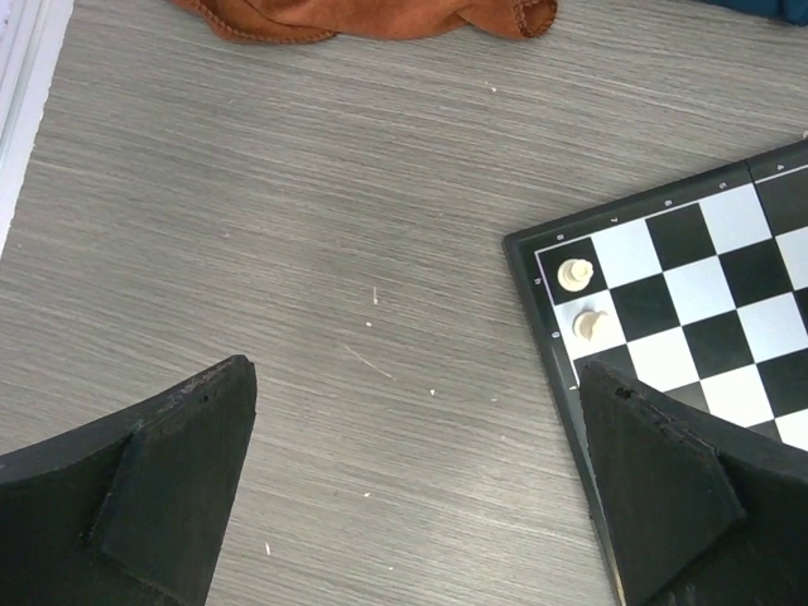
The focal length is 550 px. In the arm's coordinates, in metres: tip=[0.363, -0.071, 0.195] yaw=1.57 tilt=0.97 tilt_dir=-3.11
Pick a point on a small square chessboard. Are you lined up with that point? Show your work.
Small square chessboard: pixel (754, 284)
Spot straight below the gripper: (433, 364)
Error right in the image: about 0.178 m
Error up in the image: about 0.045 m
Image right, in the arm's axes = (cos(yaw), sin(yaw)) = (cos(1.57), sin(1.57)) = (0.001, 1.000)
Image up, in the arm's axes = (-sin(yaw), cos(yaw)) = (-1.000, 0.001)
Move = error right * image right + error up * image up = 0.178 * (0.001, 1.000) + 0.045 * (-1.000, 0.001) = (-0.045, 0.178) m
Goal = tip + move = (0.363, -0.071) + (-0.045, 0.178) = (0.318, 0.107) m
Length of the move = sqrt((-0.045)^2 + 0.178^2) = 0.184 m
Lined up (within 0.02 m)? 0.184 >= 0.02, so no
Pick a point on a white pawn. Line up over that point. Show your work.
White pawn: pixel (576, 270)
Spot straight below the gripper: (433, 364)
Error right in the image: about 0.076 m
Error up in the image: about 0.050 m
Image right, in the arm's axes = (cos(yaw), sin(yaw)) = (cos(1.57), sin(1.57)) = (0.001, 1.000)
Image up, in the arm's axes = (-sin(yaw), cos(yaw)) = (-1.000, 0.001)
Move = error right * image right + error up * image up = 0.076 * (0.001, 1.000) + 0.050 * (-1.000, 0.001) = (-0.050, 0.076) m
Goal = tip + move = (0.363, -0.071) + (-0.050, 0.076) = (0.313, 0.005) m
Length of the move = sqrt((-0.050)^2 + 0.076^2) = 0.091 m
Lined up to begin with (within 0.02 m)? 0.091 >= 0.02, so no
